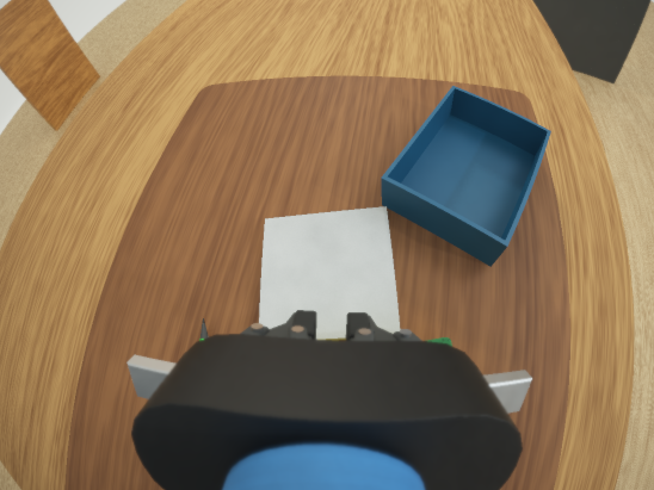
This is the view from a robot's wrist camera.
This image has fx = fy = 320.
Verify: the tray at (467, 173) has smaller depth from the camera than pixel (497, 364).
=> no
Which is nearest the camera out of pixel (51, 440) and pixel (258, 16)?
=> pixel (51, 440)
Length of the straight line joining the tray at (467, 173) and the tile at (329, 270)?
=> roughly 138 mm
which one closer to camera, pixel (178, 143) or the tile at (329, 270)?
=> the tile at (329, 270)
